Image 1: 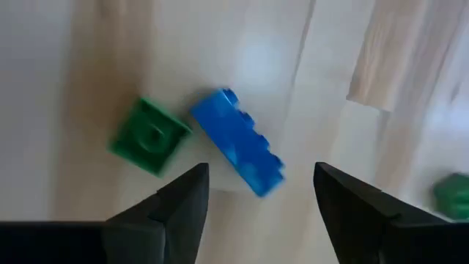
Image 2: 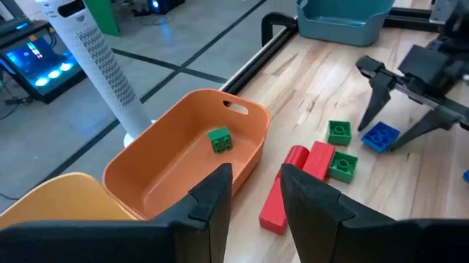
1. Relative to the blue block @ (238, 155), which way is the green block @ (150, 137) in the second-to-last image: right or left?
Left.
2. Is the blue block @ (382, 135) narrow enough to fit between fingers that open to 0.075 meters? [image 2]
Yep.
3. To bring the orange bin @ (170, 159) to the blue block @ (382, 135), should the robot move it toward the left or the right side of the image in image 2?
Right.
